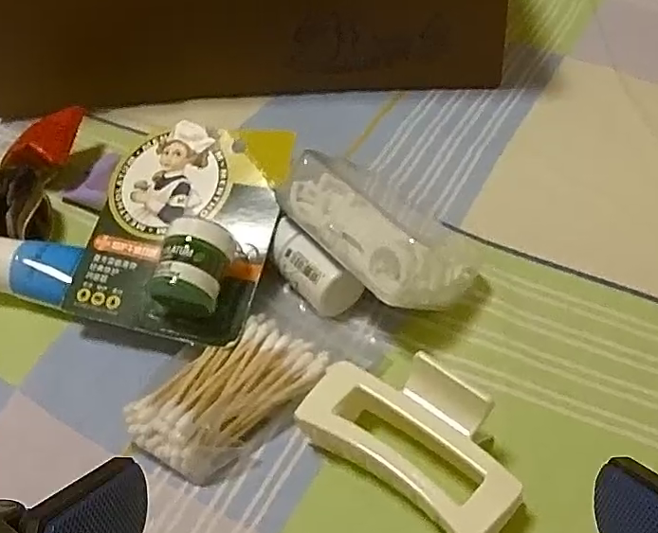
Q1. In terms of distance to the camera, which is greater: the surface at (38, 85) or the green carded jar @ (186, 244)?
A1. surface at (38, 85)

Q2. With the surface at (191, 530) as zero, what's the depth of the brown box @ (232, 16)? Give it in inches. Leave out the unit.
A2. 4.8

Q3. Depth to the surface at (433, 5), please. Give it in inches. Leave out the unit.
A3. 14.2

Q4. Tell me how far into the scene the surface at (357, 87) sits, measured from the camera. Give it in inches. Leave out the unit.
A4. 16.1

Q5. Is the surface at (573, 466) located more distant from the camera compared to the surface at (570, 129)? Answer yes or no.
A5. no

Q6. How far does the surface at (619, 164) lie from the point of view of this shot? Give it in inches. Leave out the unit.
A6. 14.1

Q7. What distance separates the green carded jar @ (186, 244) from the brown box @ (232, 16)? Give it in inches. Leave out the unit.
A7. 6.2

